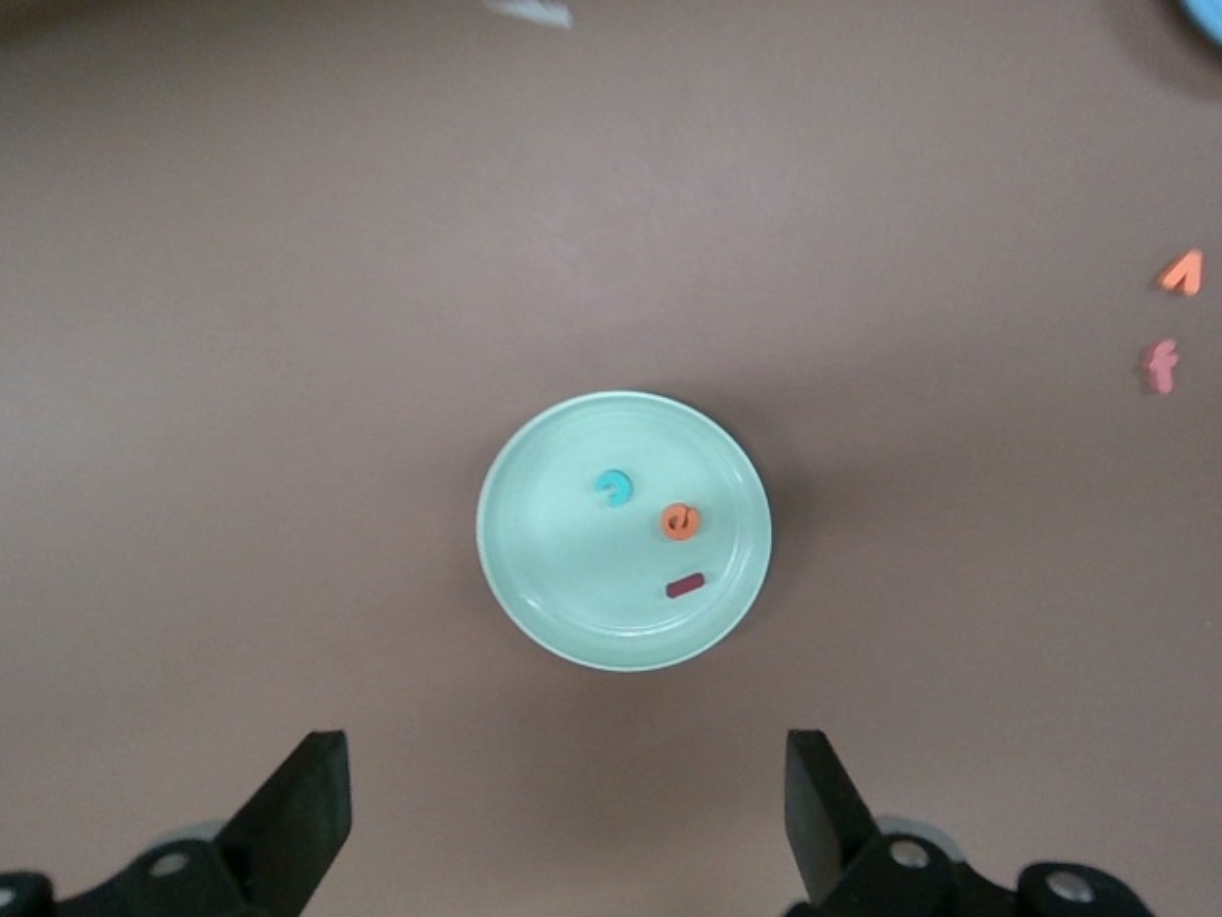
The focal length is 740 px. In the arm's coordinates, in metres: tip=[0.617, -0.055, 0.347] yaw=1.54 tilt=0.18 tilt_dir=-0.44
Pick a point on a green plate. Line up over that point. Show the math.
Green plate: at (554, 554)
Where the gripper would land: (638, 430)
Offset right in the picture ≈ -0.060 m
Offset up in the picture ≈ -0.089 m
Picture right, in the arm's axes = (cos(yaw), sin(yaw)) = (cos(1.54), sin(1.54)) = (0.031, 1.000)
Picture up, in the arm's axes = (-sin(yaw), cos(yaw)) = (-1.000, 0.031)
Move = offset right × picture right + offset up × picture up = -0.060 × (0.031, 1.000) + (-0.089) × (-1.000, 0.031) = (0.087, -0.063) m
Target = tip + move = (0.617, -0.055) + (0.087, -0.063) = (0.704, -0.118) m
Distance to move = √(0.087² + (-0.063)²) = 0.107 m
Already lined up (within 0.02 m)? 0.107 ≥ 0.02, so no
